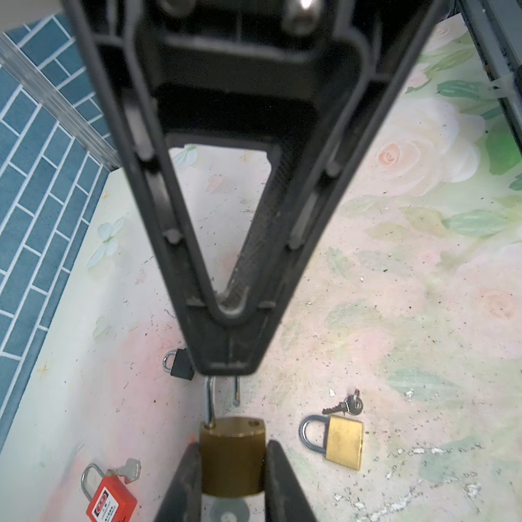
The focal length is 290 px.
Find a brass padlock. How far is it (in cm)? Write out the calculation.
Location: (340, 448)
Edges: (299, 430), (362, 447)
Apparent size = sqrt((362 - 299)**2 + (447 - 430)**2) = 65 px
True size ~ 5.4 cm
Distance from the camera = focal length * true size / apparent size = 290 * 5.4 / 65 = 24.1 cm
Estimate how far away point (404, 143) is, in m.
0.353
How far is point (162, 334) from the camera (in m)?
0.411
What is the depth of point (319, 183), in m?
0.061
